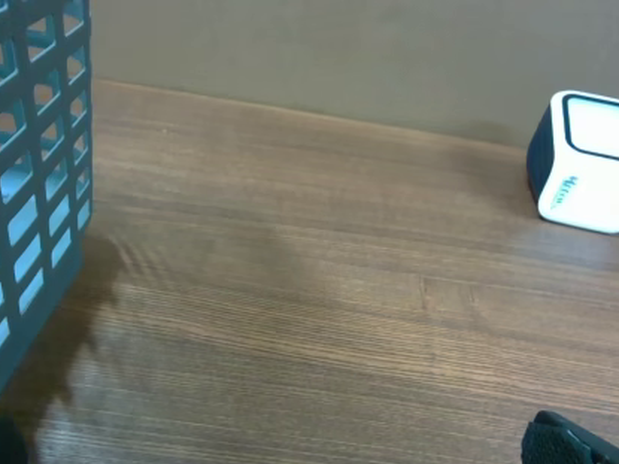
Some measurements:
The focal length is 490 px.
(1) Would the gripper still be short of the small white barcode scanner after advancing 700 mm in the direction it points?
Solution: no
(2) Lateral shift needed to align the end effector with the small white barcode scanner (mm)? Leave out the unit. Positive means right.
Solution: +279
